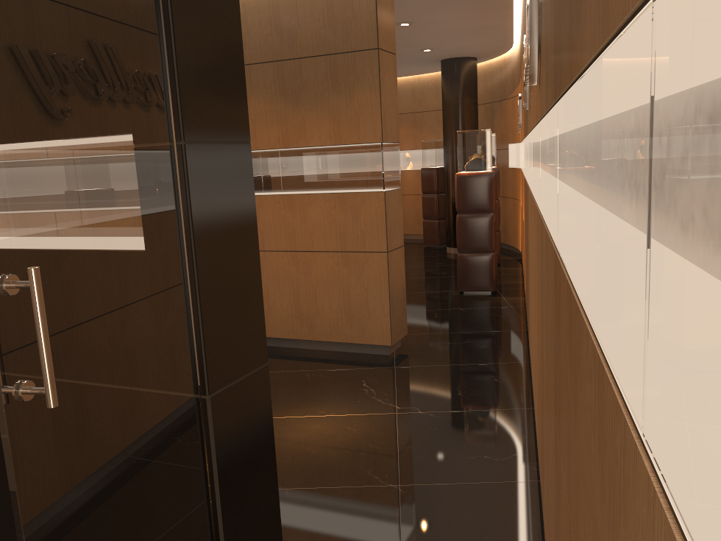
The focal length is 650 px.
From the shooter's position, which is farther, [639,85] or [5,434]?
[5,434]

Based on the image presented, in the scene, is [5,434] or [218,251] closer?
[5,434]

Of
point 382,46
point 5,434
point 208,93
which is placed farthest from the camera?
point 382,46

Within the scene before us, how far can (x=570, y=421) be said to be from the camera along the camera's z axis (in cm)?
138

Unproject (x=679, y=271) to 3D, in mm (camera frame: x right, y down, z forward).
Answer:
(233, 1, 474)

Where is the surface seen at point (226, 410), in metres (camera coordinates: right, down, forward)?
(-0.49, 0.51, 2.39)

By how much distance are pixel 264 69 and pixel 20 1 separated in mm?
4403

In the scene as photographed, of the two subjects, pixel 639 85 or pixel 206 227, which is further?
pixel 206 227

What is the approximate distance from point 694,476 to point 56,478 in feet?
5.01

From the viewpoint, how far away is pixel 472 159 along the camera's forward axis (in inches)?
309

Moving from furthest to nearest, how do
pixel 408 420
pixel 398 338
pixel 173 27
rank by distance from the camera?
pixel 398 338 > pixel 408 420 > pixel 173 27

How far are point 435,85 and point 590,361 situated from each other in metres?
12.5

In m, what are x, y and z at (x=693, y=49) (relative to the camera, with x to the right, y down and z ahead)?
(0.22, -0.15, 0.43)

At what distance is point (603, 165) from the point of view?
0.87 meters

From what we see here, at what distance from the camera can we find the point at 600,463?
0.89m

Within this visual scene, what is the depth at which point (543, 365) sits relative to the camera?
2.73 meters

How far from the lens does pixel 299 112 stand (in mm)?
5669

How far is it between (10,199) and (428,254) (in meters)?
10.3

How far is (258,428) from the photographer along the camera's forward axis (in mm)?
2589

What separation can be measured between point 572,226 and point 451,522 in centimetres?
217

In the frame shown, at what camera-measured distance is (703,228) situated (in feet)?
1.35

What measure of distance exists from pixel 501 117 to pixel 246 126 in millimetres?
9594

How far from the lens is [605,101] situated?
0.84 meters
